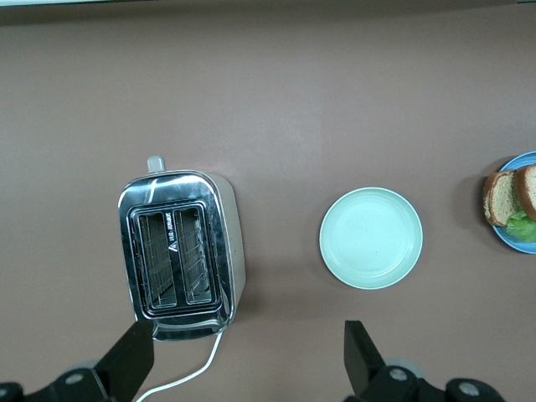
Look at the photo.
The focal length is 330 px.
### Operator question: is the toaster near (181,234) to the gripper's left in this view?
Yep.

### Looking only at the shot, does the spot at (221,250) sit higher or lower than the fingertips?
Higher.

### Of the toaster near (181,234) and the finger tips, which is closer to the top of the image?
The toaster near (181,234).

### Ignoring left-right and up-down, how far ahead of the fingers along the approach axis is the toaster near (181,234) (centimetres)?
Roughly 32.9 cm.

